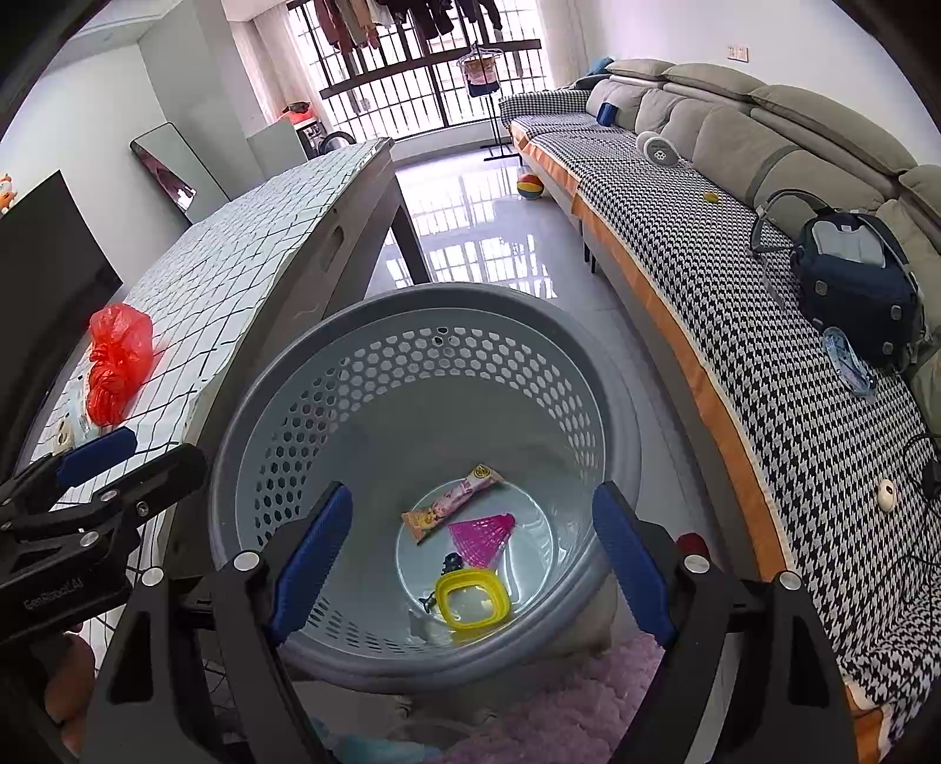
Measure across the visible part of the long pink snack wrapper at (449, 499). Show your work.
Actual size ≈ 12.0 cm
Edges: (409, 529), (491, 469)
Size in the image = sqrt((491 - 409)^2 + (529 - 469)^2) = 102 px
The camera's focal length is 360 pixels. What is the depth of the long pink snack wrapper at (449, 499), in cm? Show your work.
Depth = focal length * actual size / size in the image = 360 * 12.0 / 102 = 42.4 cm
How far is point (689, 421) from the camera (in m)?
0.676
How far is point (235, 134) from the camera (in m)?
1.443
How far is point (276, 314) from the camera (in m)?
0.288
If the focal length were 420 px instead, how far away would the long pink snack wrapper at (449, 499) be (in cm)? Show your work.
Depth = focal length * actual size / size in the image = 420 * 12.0 / 102 = 49.4 cm
